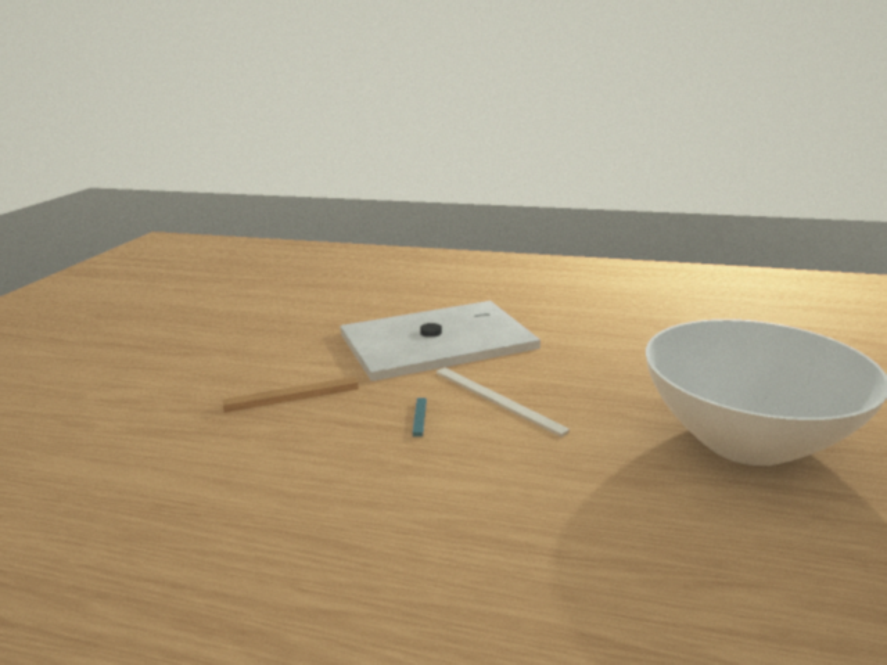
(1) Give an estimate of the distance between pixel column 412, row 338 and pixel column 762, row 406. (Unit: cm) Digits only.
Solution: 36.9
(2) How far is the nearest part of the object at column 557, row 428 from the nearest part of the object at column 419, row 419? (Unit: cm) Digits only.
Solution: 4.7
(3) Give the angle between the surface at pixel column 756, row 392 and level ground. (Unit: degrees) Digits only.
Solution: 46
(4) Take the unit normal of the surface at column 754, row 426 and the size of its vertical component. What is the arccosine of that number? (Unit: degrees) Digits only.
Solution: 71
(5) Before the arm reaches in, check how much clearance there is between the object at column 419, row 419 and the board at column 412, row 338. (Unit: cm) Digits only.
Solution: 6.1
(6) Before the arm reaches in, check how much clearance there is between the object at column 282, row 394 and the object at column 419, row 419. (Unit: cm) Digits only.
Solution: 6.8
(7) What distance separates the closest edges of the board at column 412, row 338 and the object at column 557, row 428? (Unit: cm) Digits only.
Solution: 0.8
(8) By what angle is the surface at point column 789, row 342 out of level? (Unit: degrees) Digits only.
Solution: 69
